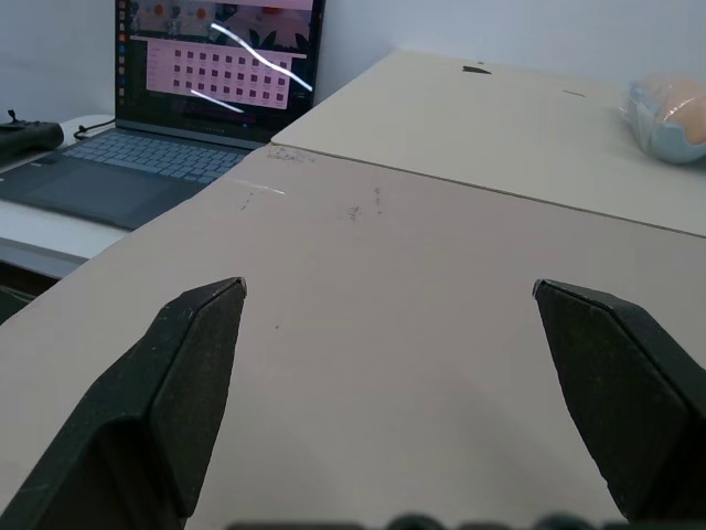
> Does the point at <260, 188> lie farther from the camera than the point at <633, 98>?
no
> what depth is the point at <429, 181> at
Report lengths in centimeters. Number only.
27.9
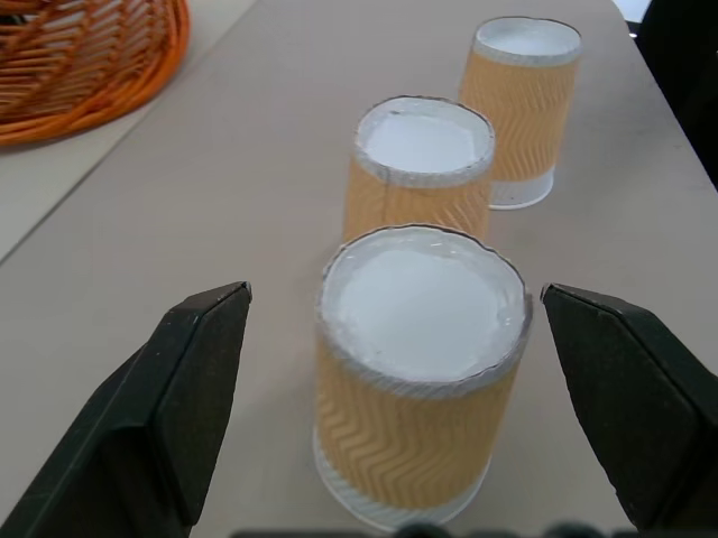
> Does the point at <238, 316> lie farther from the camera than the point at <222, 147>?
no
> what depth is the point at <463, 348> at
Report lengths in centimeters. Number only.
9.4
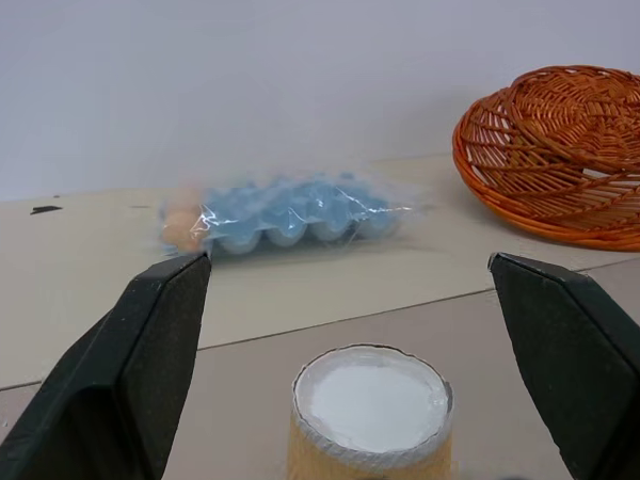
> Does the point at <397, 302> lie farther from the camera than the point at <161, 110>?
no
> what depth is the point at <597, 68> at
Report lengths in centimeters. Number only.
51.2
